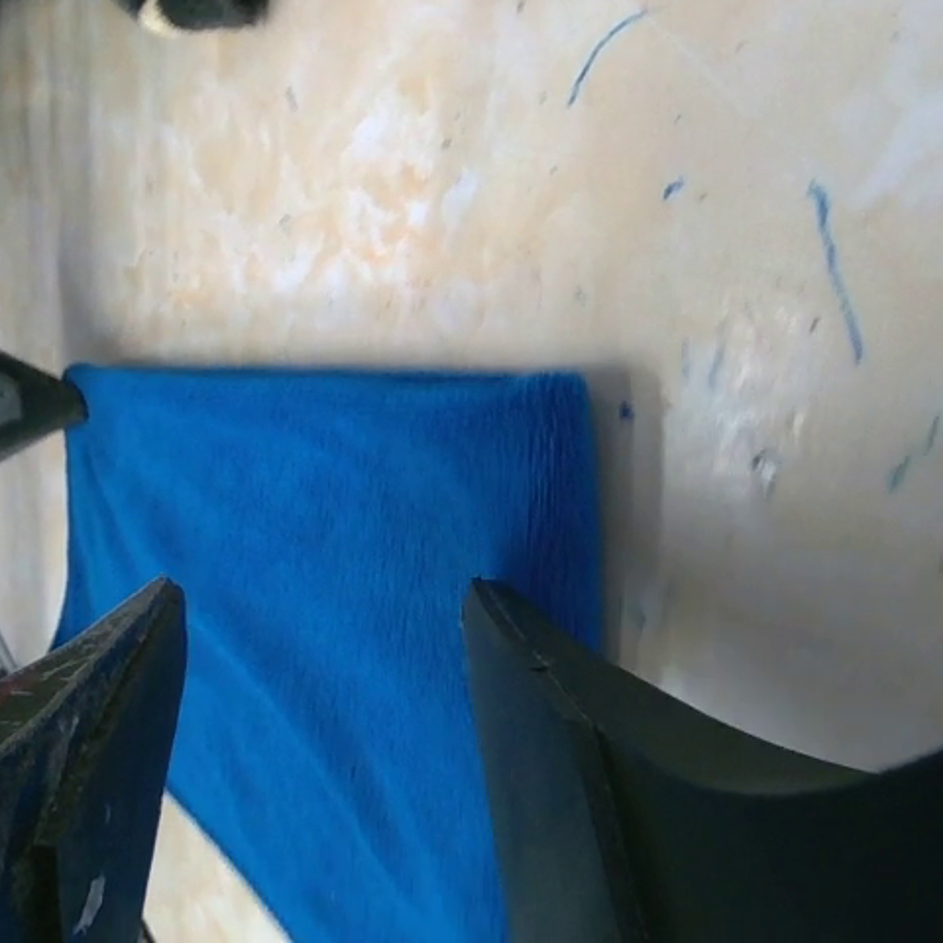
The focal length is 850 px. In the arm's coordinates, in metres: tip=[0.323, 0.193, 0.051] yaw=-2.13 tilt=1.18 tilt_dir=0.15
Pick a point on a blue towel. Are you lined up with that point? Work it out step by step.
Blue towel: at (319, 492)
Spot straight below the gripper: (496, 571)
Offset right in the image ≈ -0.054 m
Offset up in the image ≈ 0.011 m
Image right, in the arm's axes = (cos(yaw), sin(yaw)) = (cos(-2.13), sin(-2.13)) = (-0.531, -0.848)
Image up, in the arm's axes = (-sin(yaw), cos(yaw)) = (0.848, -0.531)
Move = offset right * image right + offset up * image up = -0.054 * (-0.531, -0.848) + 0.011 * (0.848, -0.531) = (0.038, 0.040) m
Goal = tip + move = (0.323, 0.193) + (0.038, 0.040) = (0.361, 0.233) m
Distance to move = sqrt(0.038^2 + 0.040^2) = 0.055 m
Lined up (within 0.02 m)? 0.055 >= 0.02, so no
